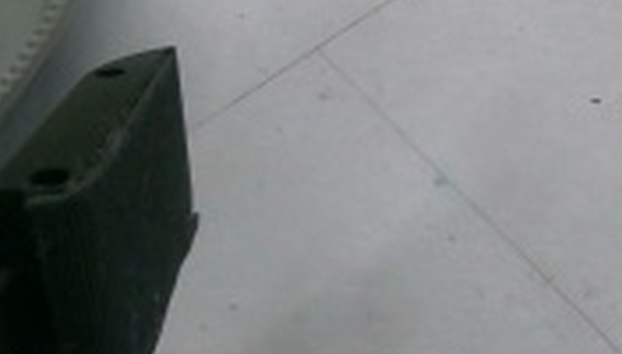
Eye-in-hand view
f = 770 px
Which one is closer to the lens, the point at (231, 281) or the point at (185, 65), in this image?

point at (231, 281)

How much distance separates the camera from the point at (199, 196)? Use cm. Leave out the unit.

15.4

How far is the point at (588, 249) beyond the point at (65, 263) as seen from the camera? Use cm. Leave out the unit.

6.6

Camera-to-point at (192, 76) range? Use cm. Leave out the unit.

16.9

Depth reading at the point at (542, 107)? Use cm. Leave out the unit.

15.9

